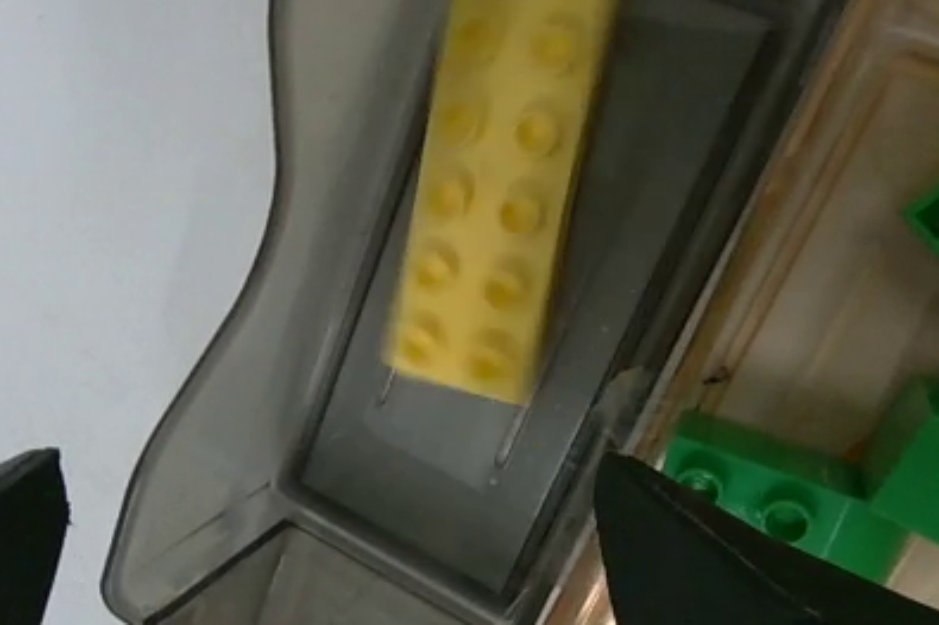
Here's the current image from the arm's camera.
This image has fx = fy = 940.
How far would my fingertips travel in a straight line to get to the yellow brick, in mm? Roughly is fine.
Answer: Close to 81mm.
